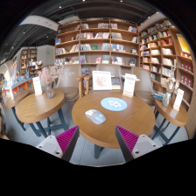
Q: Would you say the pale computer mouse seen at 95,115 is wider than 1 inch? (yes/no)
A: yes
